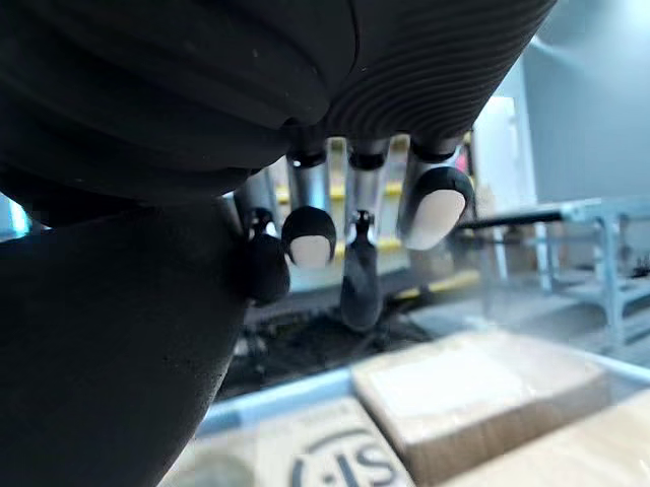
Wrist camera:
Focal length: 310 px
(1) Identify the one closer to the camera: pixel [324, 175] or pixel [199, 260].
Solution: pixel [199, 260]
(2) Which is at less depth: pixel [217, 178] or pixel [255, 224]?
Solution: pixel [217, 178]
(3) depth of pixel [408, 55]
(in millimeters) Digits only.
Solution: 62
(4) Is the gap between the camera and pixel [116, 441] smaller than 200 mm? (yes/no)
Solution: yes
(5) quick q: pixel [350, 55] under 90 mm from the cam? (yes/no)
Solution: yes
